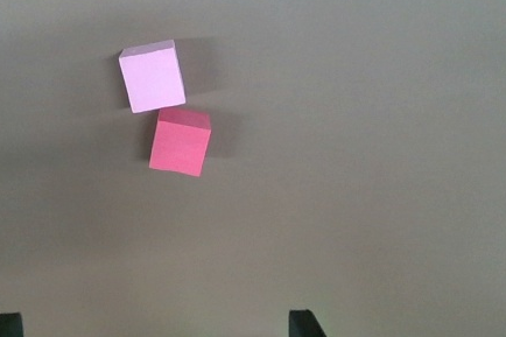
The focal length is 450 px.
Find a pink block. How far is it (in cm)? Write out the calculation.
Location: (182, 130)
Opposite edges: (176, 170), (187, 109)
Span in the image = √((187 - 176)² + (170 - 109)²) = 62 px
Physical span ≈ 7.4 cm
Distance from the camera = focal length × physical span / span in the image = 450 × 7.4 / 62 = 53.7 cm
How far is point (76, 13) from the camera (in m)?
0.51
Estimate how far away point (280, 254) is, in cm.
64.1
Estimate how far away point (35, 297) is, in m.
0.67
